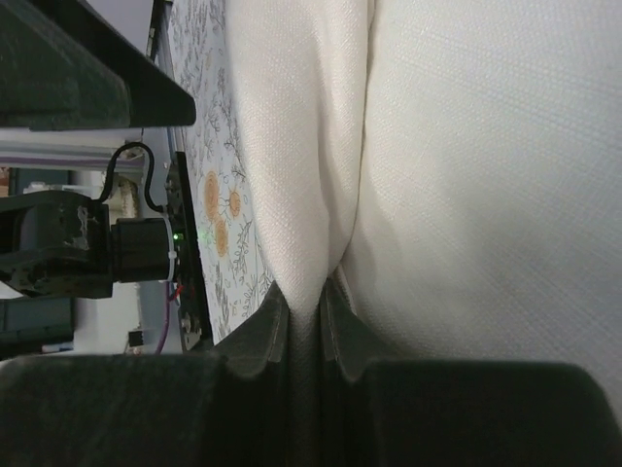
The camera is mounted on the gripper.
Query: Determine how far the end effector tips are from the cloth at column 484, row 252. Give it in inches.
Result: 2.8
